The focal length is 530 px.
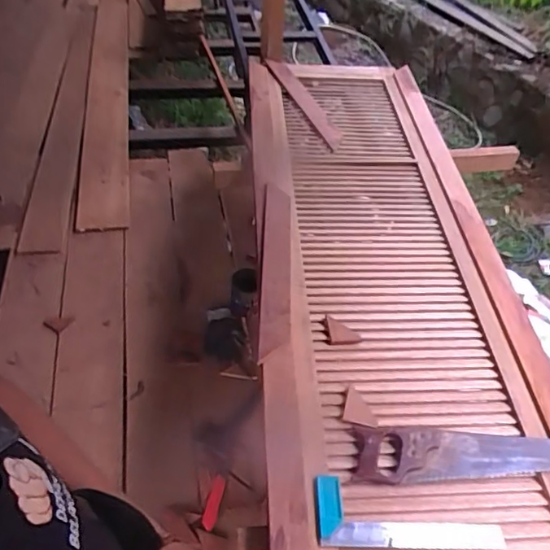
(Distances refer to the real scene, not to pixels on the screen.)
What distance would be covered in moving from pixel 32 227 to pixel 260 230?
894mm

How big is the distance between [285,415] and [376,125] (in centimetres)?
103.2

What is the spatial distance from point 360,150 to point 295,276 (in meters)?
0.572

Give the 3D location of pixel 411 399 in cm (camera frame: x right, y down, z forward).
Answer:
(27.0, 24.7, 105.4)

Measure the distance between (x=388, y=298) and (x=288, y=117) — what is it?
2.521 feet

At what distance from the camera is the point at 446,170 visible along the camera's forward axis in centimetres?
157.9

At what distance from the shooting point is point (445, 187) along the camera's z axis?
57.78 inches

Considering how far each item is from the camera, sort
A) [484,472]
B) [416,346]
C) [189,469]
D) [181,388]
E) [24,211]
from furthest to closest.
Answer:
[24,211] > [181,388] > [189,469] > [416,346] > [484,472]

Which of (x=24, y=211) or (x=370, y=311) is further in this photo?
(x=24, y=211)

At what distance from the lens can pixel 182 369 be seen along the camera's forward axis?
159.8 centimetres

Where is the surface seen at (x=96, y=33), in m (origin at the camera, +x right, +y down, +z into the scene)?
(-0.766, -1.034, 2.285)

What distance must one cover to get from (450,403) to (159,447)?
78.1 cm

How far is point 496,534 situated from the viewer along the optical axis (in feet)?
2.913

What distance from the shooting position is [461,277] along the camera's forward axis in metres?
1.291

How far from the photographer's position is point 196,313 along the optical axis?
171.6 cm

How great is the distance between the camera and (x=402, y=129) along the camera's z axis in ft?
5.477

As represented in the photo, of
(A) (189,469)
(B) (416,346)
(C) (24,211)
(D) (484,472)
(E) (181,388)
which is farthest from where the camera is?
(C) (24,211)

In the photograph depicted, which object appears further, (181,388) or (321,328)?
(181,388)

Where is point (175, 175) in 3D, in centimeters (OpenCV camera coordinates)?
(-39.2, -39.2, 209.4)

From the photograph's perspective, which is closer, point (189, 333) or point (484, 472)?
point (484, 472)

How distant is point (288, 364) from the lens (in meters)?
1.062

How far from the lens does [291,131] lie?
171.5cm

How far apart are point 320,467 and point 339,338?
28.9 centimetres
